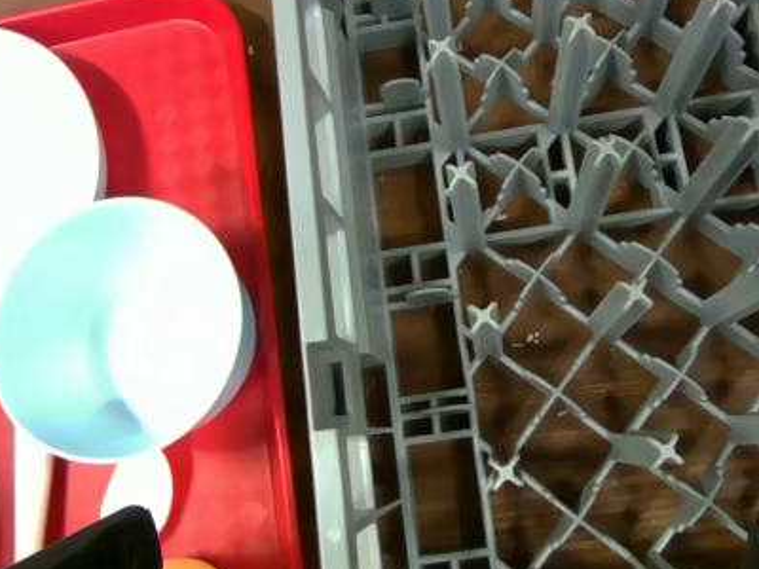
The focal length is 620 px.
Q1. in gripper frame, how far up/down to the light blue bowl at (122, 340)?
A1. Down 7.2 cm.

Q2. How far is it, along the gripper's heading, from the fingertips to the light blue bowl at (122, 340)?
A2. Roughly 20.7 cm.

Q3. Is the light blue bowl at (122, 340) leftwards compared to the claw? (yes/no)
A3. Yes.

